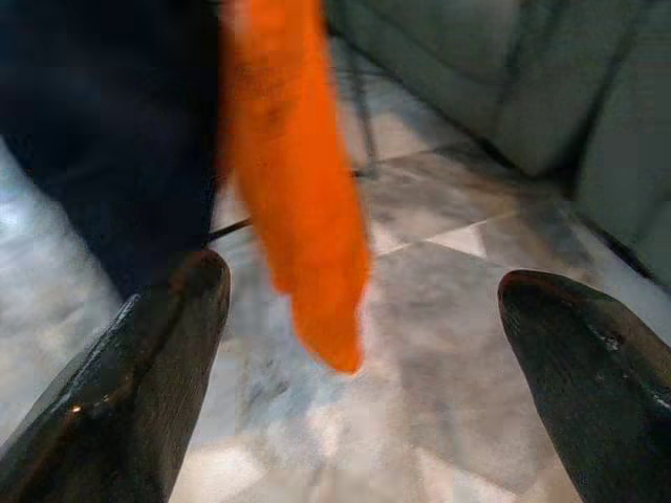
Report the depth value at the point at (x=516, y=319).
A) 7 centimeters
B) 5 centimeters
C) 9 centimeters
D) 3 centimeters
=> C
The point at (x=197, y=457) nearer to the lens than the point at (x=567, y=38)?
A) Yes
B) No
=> A
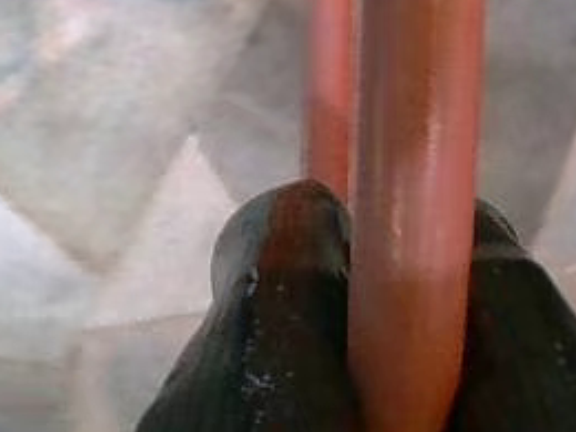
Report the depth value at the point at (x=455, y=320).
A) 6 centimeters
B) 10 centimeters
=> A
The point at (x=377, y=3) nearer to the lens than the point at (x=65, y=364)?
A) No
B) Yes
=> B
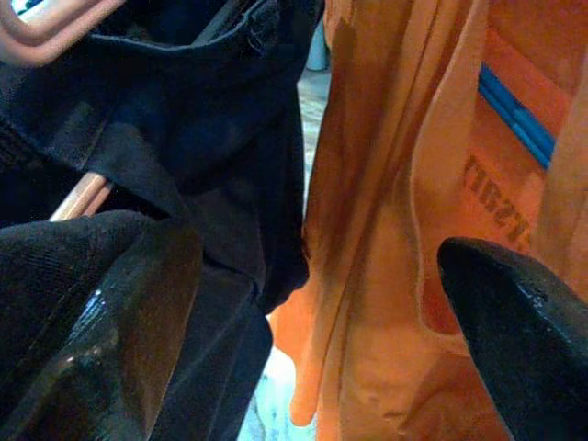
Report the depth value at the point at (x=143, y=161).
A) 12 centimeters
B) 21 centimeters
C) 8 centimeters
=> A
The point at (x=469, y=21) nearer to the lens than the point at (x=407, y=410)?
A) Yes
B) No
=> A
